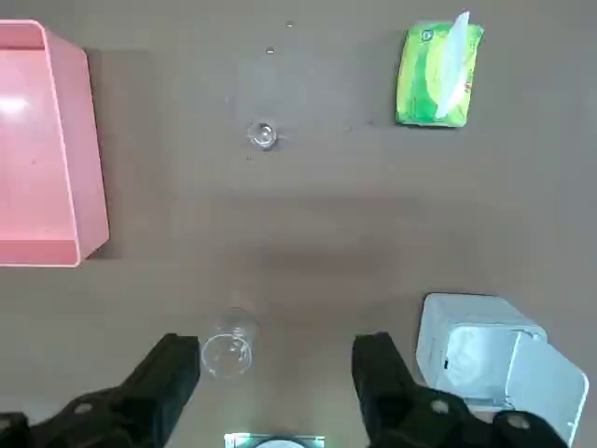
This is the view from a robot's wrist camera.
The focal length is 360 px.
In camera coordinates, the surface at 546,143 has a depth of 56.7 cm.
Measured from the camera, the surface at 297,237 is 60.9 cm away.
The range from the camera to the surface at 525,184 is 58.3 cm.
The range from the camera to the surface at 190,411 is 69.9 cm.
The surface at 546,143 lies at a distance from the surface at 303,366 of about 55.8 cm.
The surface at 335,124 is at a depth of 56.4 cm.
